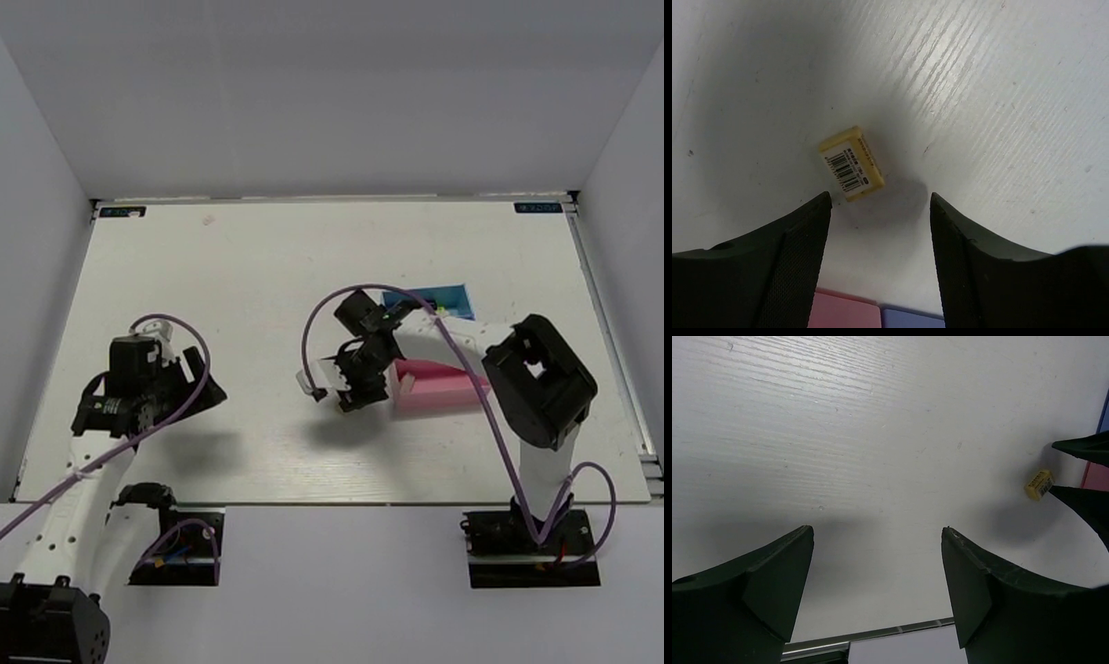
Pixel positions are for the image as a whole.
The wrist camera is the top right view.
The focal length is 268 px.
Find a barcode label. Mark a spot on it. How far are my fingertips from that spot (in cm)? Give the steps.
Where the fingertips would meet: at (879, 198), depth ≈ 14.9 cm
Barcode label: at (844, 172), depth ≈ 13.3 cm
Ahead = object depth - fingertip depth = 13.3 - 14.9 = -1.6 cm
Right of the fingertips ≈ -1.7 cm
Down from the fingertips ≈ -1.4 cm
Total distance = √(ahead² + right² + down²) = √((-1.6)² + (-1.7)² + (-1.4)²) = 2.7 cm
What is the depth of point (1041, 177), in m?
0.16
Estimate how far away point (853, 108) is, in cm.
13.3
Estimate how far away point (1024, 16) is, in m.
0.12
